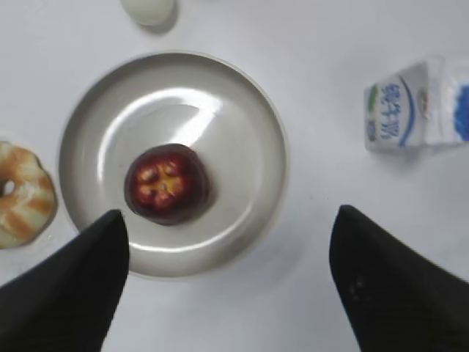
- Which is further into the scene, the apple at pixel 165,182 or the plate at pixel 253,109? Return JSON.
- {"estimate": "plate"}
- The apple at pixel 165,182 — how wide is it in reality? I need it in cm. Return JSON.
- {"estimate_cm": 6.7}
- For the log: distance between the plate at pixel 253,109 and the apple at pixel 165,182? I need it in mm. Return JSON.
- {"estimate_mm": 106}
